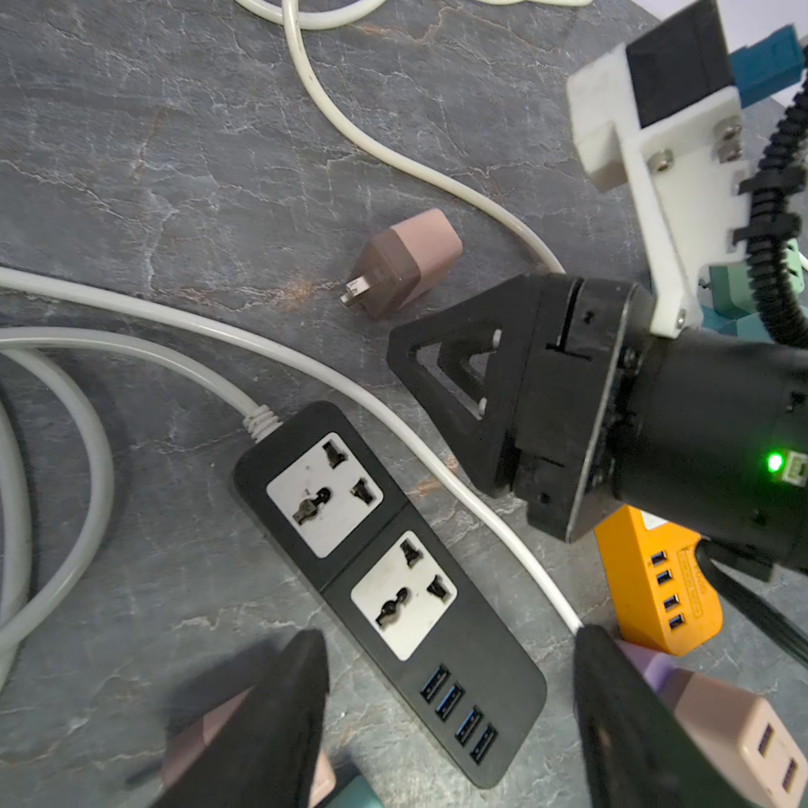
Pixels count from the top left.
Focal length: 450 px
Prompt: Given the pink plug, is the black power strip down or up from it in the picture?
Response: Down

Prompt: Lateral alignment with the pink plug: which direction should the gripper move?
Response: Left

Prompt: Judging by the photo, is the black power strip left of the gripper fingertips or right of them?
Response: Left

